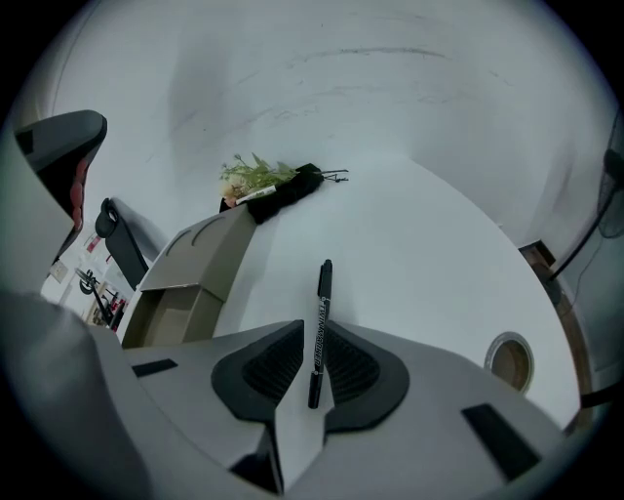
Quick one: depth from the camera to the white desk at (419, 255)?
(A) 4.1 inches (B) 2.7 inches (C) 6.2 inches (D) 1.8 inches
C
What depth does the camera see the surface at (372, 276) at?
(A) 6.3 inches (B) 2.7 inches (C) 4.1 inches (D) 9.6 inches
A
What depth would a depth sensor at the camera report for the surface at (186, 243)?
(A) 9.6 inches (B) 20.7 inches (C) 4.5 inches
A
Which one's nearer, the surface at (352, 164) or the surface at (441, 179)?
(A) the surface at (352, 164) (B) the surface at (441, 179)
B
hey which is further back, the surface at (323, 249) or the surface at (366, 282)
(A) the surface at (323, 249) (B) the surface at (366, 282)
A
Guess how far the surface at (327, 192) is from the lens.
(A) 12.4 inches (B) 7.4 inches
A
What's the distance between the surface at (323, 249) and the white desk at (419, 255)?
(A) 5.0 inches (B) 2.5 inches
A
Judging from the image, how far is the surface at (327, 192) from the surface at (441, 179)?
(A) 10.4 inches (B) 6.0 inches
A
